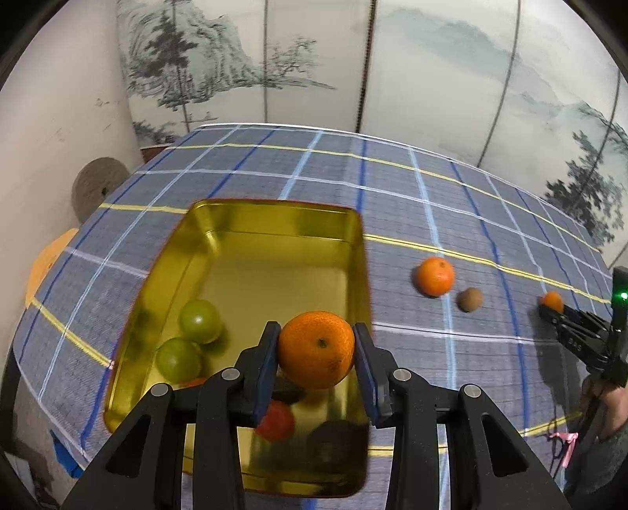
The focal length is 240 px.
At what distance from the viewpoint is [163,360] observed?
0.457 ft

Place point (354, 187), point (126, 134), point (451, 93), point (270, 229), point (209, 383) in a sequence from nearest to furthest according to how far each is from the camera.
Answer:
point (209, 383) → point (270, 229) → point (354, 187) → point (451, 93) → point (126, 134)

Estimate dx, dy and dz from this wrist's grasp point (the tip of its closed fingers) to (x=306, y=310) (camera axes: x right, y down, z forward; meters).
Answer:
(-0.007, 0.005, 0.081)

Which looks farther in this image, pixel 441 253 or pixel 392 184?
pixel 392 184

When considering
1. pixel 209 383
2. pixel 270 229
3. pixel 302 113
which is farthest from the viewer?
pixel 302 113

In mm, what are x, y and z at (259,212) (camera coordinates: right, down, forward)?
(-57, -55, 240)

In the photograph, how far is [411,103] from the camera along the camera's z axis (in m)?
0.641

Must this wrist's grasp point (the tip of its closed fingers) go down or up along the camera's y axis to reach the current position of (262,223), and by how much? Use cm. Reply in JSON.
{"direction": "up", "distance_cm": 8.0}

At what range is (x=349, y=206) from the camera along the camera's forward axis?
0.311 m

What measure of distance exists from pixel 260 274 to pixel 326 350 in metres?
0.150

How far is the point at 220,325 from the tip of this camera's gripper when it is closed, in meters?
0.091

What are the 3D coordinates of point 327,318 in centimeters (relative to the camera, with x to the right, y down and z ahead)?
(0.6, 2.4, 10.7)

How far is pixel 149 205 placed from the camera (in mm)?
302

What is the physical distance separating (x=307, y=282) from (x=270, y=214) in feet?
0.265

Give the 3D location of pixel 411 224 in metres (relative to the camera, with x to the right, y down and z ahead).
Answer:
(0.128, -0.053, 0.296)

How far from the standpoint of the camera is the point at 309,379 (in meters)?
0.097

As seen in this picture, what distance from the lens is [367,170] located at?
38.0 centimetres

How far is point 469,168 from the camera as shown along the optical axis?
45.7cm

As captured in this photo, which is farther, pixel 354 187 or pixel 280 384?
pixel 354 187

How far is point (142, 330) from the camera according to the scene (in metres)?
0.154

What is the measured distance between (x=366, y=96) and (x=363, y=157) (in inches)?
18.29

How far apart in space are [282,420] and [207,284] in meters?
0.148

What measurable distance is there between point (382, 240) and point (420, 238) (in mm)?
53

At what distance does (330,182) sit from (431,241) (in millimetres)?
169

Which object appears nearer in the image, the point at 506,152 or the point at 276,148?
the point at 276,148

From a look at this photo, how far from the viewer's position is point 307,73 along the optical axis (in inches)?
28.28

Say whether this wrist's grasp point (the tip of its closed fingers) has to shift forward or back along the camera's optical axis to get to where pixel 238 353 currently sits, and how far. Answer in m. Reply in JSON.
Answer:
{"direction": "forward", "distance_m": 0.051}
